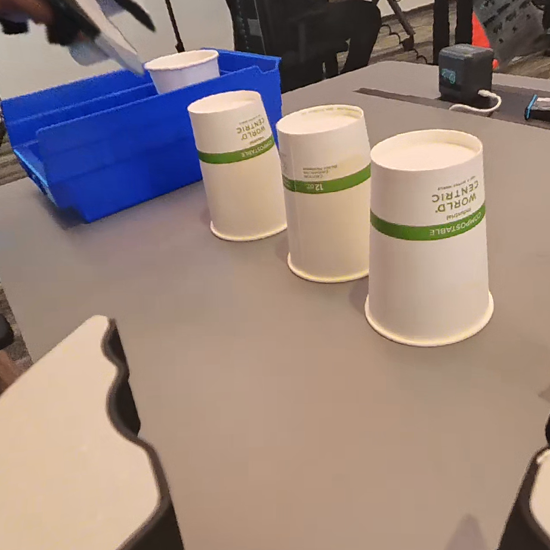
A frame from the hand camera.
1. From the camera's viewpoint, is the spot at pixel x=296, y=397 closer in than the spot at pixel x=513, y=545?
No.
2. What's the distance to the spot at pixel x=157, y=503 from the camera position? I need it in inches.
2.7 in.
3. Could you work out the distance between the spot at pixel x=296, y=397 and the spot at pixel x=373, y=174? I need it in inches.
5.4 in.
